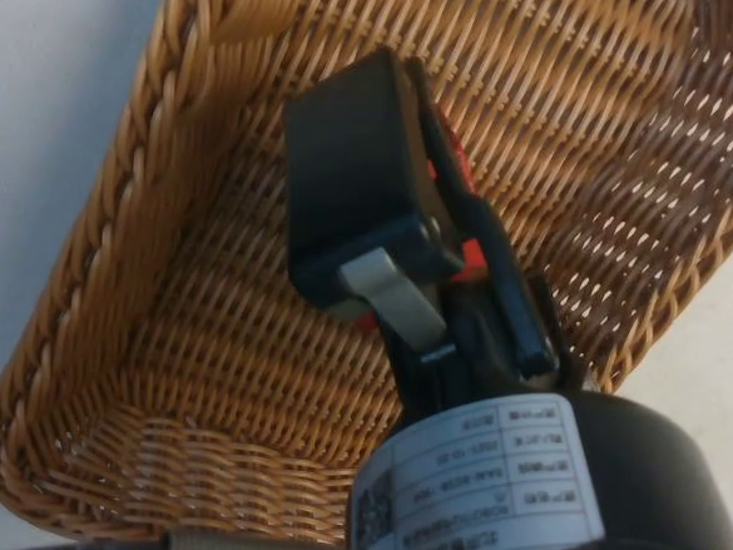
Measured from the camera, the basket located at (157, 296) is 29.6 centimetres away.
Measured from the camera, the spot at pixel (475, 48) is 26.1 centimetres away.
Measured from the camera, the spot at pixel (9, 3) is 25.1 centimetres away.
